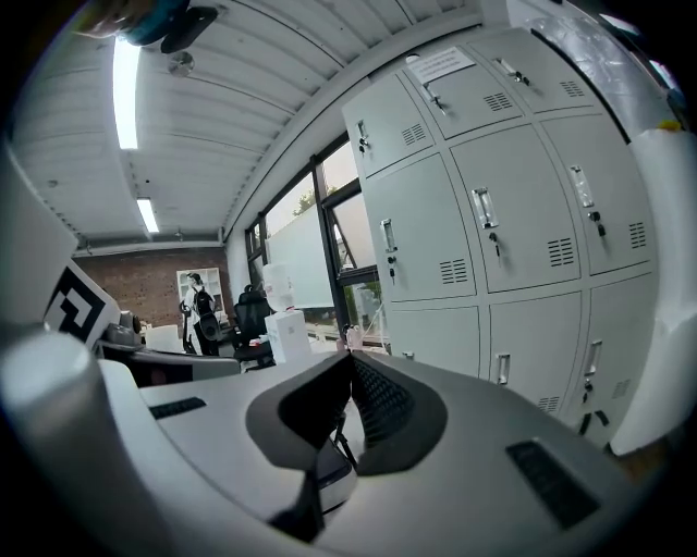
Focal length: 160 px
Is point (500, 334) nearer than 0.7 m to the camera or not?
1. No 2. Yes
2.
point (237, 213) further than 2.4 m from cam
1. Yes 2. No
1.
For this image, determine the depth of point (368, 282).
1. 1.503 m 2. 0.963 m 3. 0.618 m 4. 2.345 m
1.
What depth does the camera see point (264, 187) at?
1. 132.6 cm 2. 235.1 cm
2.
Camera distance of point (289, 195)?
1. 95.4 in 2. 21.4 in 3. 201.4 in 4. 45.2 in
1.
